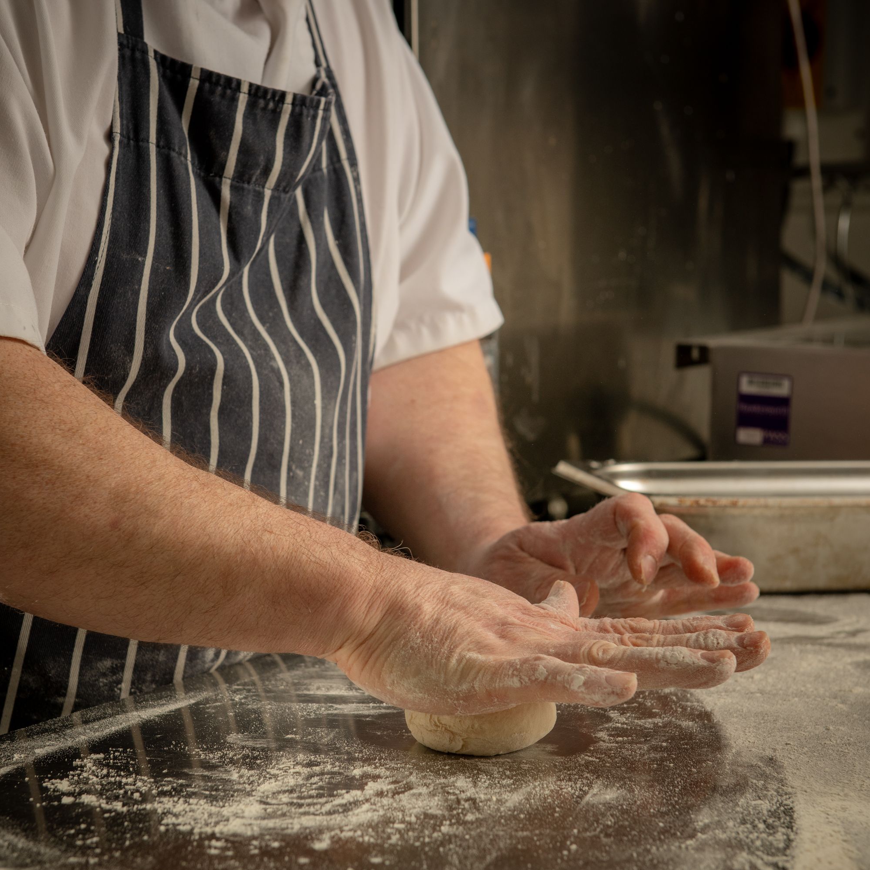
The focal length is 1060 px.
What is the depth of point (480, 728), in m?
0.769
